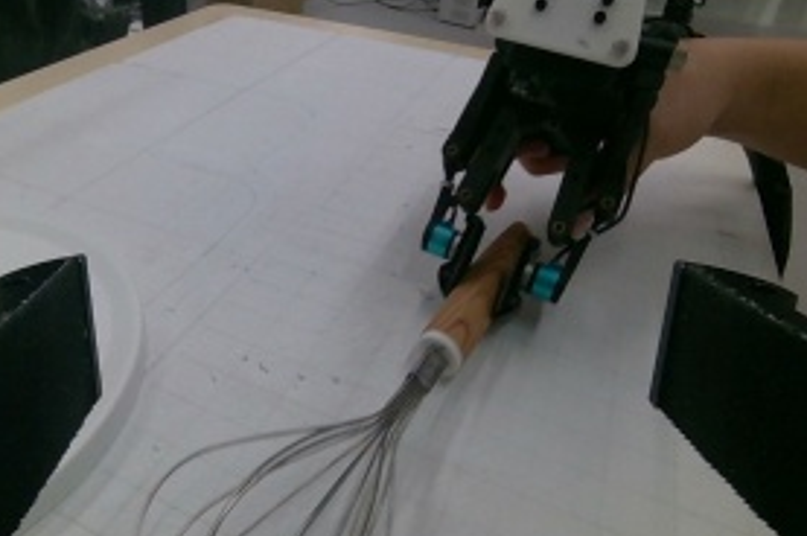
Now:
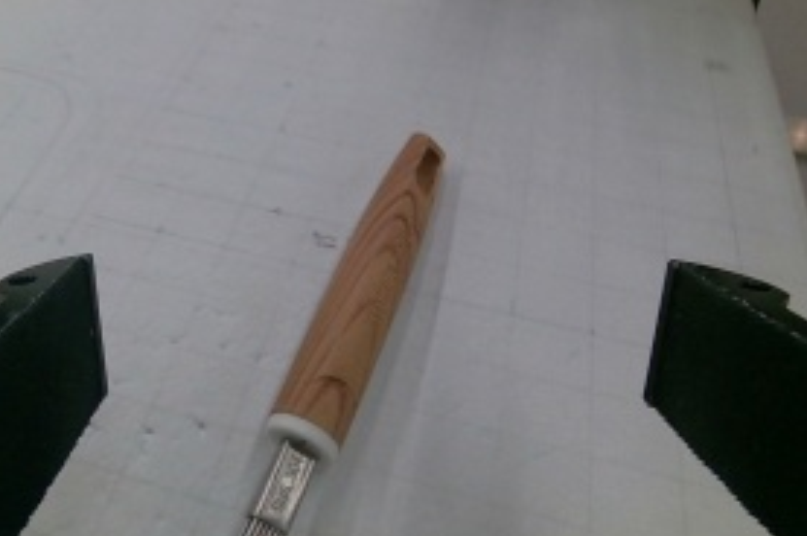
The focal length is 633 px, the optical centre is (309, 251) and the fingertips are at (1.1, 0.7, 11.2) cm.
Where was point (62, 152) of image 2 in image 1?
[249, 223]
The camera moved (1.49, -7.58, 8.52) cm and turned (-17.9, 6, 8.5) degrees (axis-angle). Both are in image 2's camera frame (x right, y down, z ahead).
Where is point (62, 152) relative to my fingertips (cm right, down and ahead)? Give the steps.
Match in image 1: (249, 223)
Lens distortion: small
Without the rotation = (249, 223) rotated by (17.9, -6, -8.5) degrees = (155, 29)
Shift in y = 29 - 152 = -123 px
Pixels from centre = 29 - 251 = -222 px
Depth = (focal length * move down - pixels from centre * move ahead) / shift = (633 * (-7.58) - (-222) * 8.52) / (-123) = (-4798.14 - (-1891.44)) / (-123) = -2906.7 / (-123) = 23.6 cm
Right of the camera = (x - centre x) * depth / focal length = (62 - 309) * 23.6 / 633 = -9.2 cm
Down from the camera = (y - centre y) * depth / focal length = (152 - 251) * 23.6 / 633 = -3.7 cm
From the fingertips = (right, down, depth) - fingertips = (-9.2, -3.7, 23.6) - (1.1, 0.7, 11.2) = (-10.3, -4.4, 12.4) cm
Between the fingers? no
